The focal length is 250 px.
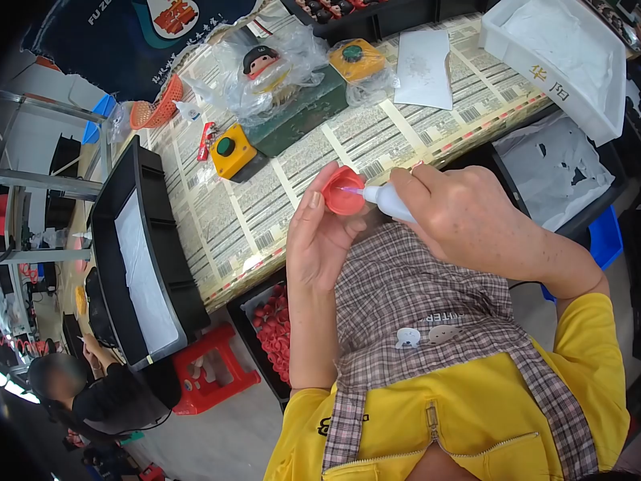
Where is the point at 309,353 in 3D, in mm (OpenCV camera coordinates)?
(-19, 162, 332)

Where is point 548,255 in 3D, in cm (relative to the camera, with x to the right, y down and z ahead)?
(19.3, 1.3, 14.4)

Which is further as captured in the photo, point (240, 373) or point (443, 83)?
point (240, 373)

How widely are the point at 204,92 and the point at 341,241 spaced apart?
390mm

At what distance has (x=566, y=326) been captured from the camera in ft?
0.546

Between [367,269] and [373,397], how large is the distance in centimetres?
29.9

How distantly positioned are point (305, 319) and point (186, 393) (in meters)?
1.079

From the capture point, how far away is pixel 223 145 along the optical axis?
13.18 inches

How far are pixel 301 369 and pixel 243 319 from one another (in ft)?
2.281

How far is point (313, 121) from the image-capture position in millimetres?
345

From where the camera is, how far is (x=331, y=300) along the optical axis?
11.88 inches

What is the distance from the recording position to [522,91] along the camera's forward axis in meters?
0.254

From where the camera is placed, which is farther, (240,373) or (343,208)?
(240,373)

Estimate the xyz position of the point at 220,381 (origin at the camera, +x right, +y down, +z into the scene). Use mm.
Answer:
(-730, 978, 1443)

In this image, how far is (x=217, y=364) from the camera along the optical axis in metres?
1.455

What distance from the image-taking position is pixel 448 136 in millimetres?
299

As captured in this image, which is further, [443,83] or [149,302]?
[149,302]

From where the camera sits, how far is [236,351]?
4.173 feet

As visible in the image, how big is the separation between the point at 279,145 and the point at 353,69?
15.9 cm

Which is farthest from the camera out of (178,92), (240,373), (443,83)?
(240,373)

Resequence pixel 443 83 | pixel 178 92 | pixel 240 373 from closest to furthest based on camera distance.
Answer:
1. pixel 443 83
2. pixel 178 92
3. pixel 240 373

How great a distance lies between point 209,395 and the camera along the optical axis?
948 millimetres

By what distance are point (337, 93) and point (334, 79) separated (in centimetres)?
2.2
